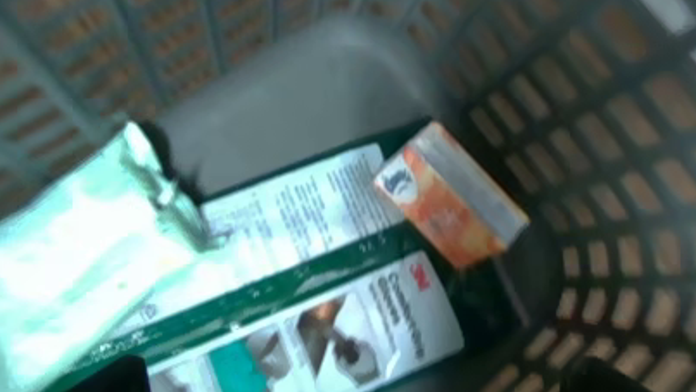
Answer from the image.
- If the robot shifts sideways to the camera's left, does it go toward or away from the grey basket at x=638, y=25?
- Away from
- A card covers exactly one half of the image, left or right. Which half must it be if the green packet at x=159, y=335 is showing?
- Right
